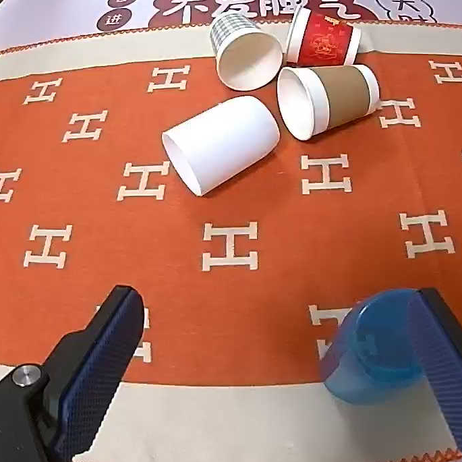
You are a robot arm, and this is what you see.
**Judging by the image, how wide do you think the brown paper cup at pixel 327,97 is? Report lengths in cm.**
about 6.0 cm

**How long is the brown paper cup at pixel 327,97 in actual size? Report lengths in cm.**
about 10.2 cm

**Say how far the brown paper cup at pixel 327,97 is from the blue plastic cup at pixel 368,362. Report lengths in cm.**
about 24.6 cm

